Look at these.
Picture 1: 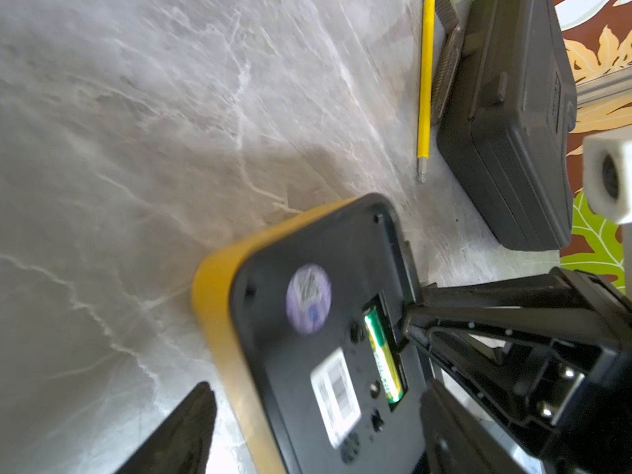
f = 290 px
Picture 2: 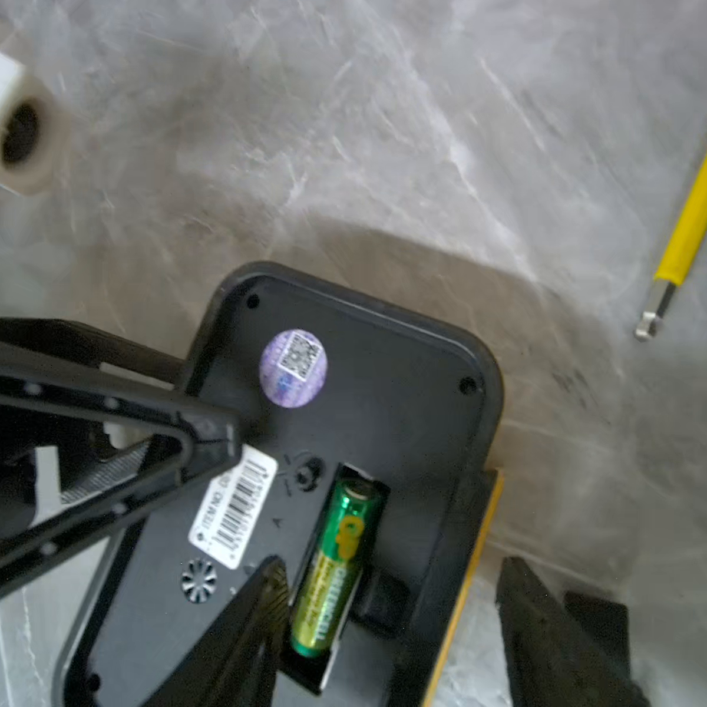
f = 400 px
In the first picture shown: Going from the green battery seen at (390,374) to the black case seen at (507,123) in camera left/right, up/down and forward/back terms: 11 cm right, 15 cm up and 7 cm forward.
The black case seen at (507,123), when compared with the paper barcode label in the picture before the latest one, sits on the right.
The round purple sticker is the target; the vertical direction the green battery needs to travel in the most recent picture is up.
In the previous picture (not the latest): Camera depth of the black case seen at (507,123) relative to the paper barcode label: farther.
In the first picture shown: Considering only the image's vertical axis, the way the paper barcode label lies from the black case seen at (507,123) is down.
